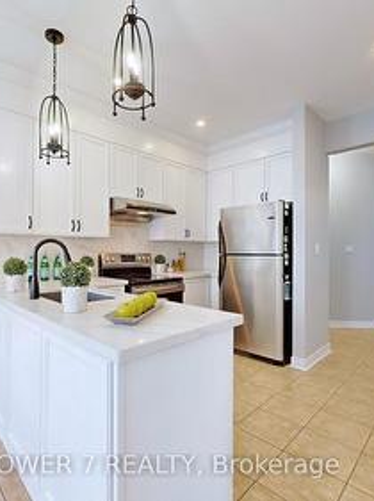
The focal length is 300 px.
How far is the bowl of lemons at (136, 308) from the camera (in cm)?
118.8
